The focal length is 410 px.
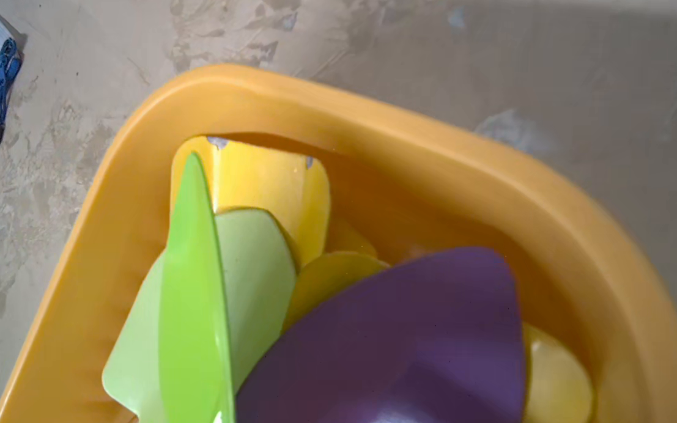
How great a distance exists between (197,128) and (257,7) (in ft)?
0.336

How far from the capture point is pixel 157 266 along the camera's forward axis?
0.504 feet

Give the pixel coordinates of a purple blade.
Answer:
(384, 411)

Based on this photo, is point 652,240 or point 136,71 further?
point 136,71

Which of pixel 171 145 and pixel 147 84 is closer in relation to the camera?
pixel 171 145

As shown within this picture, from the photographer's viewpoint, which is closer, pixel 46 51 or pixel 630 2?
pixel 630 2

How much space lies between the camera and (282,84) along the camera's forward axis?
0.113 m

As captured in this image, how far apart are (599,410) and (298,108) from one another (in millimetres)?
95

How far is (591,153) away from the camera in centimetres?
14.7

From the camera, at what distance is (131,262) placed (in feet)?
0.516

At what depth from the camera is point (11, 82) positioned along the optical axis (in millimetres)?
340

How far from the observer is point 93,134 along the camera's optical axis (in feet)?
0.857

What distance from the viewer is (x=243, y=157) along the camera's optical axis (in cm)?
14.7

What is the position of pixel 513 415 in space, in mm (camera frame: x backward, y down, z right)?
(-103, 43, 37)

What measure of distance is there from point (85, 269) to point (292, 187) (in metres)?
0.088

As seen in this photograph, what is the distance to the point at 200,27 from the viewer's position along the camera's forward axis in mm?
235

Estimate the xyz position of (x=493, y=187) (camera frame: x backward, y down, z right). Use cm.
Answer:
(-9.0, -0.4, 2.8)

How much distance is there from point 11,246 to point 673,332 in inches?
14.71
